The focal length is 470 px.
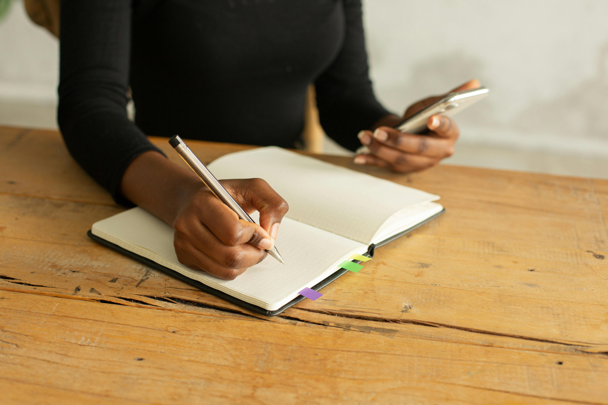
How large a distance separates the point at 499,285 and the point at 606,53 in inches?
108

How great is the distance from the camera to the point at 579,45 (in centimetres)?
267

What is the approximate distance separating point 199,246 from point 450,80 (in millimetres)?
2694

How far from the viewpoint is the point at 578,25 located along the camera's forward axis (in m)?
2.62

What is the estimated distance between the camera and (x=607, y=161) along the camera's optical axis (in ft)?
9.40

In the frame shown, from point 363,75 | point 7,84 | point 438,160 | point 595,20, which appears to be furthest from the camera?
point 7,84

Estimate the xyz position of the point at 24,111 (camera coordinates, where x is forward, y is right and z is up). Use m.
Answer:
(3.32, -1.96, 0.64)

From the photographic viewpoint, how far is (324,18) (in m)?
1.12

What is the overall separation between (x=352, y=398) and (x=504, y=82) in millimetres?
2829

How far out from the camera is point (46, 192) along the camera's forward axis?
0.76m

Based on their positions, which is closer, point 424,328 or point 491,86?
point 424,328

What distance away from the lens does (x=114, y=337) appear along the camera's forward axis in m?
0.45

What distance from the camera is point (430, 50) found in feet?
9.23

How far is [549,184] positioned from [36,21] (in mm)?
1125

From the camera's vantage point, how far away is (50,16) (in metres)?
1.04

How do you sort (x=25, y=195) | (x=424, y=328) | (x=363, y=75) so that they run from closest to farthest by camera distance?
(x=424, y=328) < (x=25, y=195) < (x=363, y=75)

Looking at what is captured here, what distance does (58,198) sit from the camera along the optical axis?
2.44 feet

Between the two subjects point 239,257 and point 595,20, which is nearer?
point 239,257

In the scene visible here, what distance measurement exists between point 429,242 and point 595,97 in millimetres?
2717

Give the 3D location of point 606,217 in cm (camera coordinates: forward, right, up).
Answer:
(76, 49, -2)

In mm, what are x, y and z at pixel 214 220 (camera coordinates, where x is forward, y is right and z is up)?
(501, -95, -19)

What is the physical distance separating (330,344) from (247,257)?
0.13m

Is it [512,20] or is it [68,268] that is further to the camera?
[512,20]
